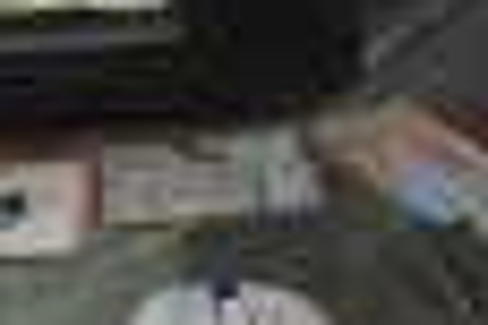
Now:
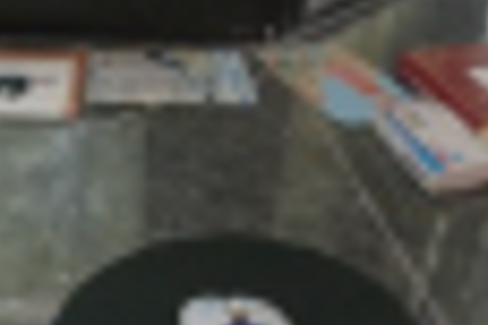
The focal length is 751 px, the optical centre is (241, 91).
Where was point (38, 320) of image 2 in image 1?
out of view
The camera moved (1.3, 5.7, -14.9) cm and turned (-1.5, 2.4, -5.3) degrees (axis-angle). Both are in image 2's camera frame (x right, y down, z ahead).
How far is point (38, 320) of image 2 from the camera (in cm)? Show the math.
Match in image 1: out of view, so can't triangulate
Estimated depth ≈ 41.1 cm
